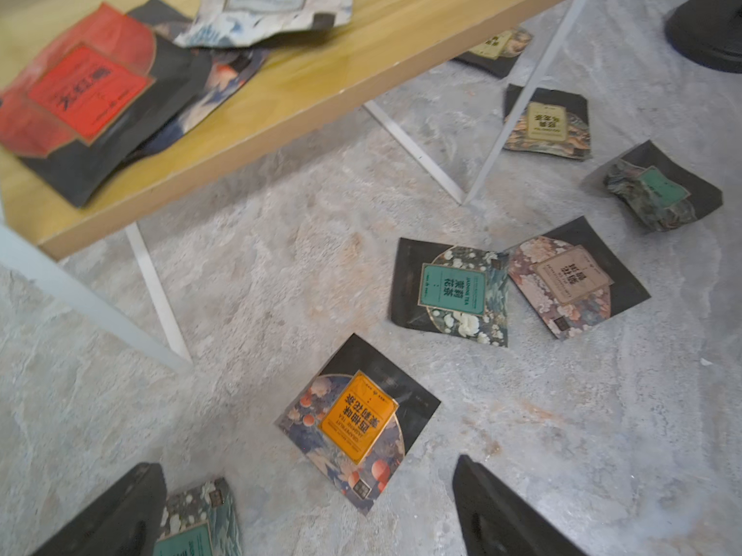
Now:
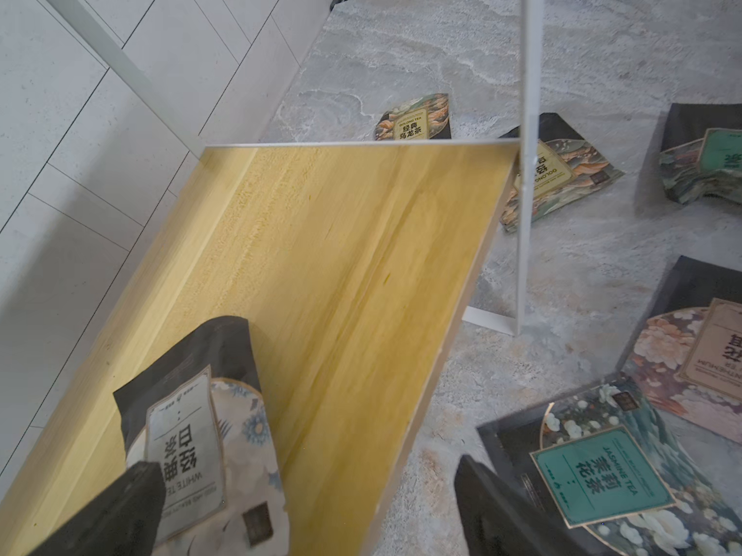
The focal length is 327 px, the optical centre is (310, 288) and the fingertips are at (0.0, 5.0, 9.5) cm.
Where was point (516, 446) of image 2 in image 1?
[417, 257]
